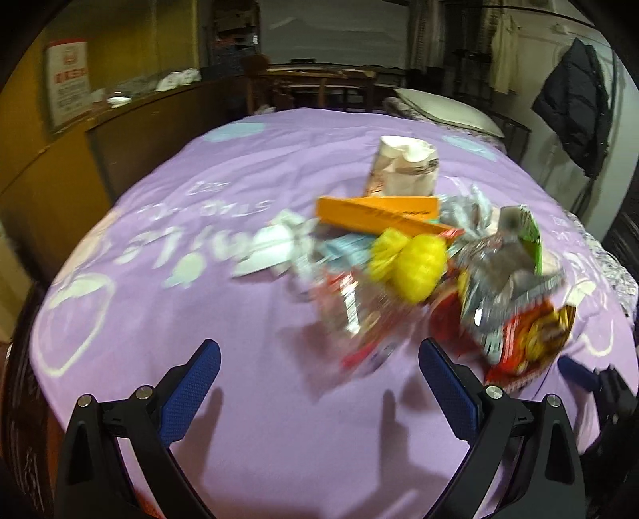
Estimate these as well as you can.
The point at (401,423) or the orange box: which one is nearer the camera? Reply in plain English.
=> In this photo, of the point at (401,423) and the orange box, the one closer to the camera is the point at (401,423).
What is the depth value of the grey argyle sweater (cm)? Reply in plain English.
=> I don't see any grey argyle sweater in this image.
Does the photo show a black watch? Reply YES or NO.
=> NO
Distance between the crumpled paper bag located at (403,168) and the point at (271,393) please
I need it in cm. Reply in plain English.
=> The estimated distance from the point at (271,393) to the crumpled paper bag located at (403,168) is 21 centimeters.
